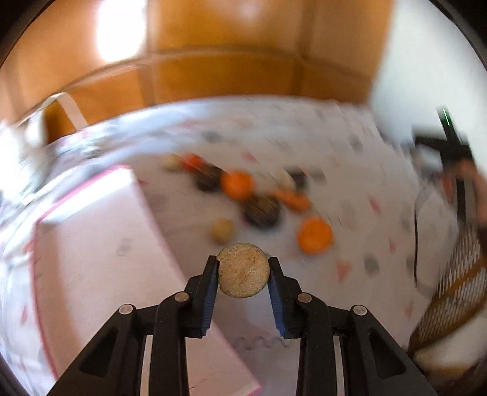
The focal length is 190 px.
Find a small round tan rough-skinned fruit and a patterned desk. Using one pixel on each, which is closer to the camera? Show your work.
Small round tan rough-skinned fruit: pixel (244, 270), depth ~ 10.2 cm
Patterned desk: pixel (350, 158), depth ~ 34.1 cm
Comparison: 10.2 < 34.1
Answer: small round tan rough-skinned fruit
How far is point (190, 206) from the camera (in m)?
0.226
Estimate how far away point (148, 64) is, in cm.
27.2
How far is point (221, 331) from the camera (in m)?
0.140
